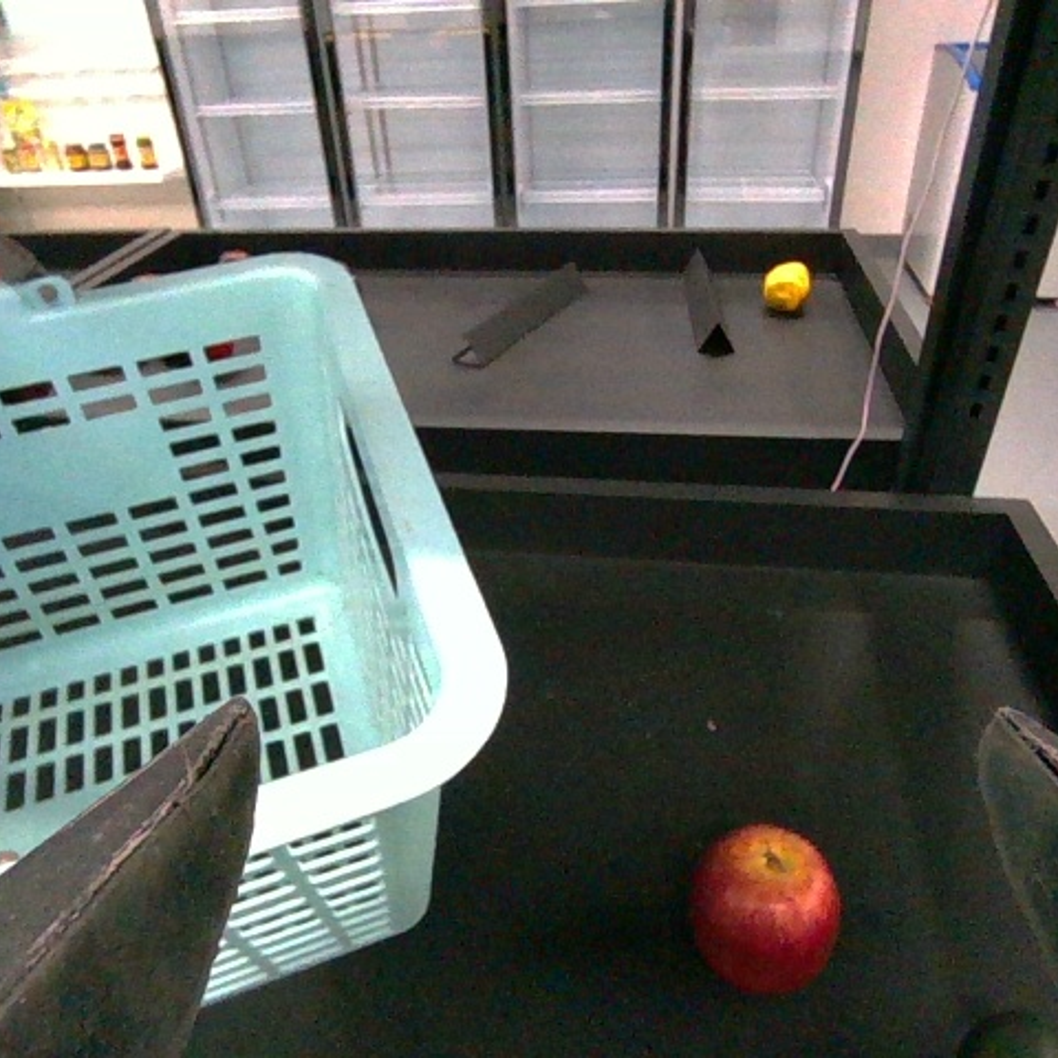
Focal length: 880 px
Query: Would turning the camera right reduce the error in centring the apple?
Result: Yes
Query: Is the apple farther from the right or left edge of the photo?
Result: Left
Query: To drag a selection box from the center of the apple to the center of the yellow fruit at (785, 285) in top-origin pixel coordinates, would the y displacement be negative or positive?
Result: Negative
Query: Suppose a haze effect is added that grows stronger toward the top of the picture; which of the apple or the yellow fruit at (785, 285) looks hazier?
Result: The yellow fruit
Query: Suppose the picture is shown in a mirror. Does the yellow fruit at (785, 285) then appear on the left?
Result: Yes
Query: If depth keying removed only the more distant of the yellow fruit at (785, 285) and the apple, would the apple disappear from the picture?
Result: No
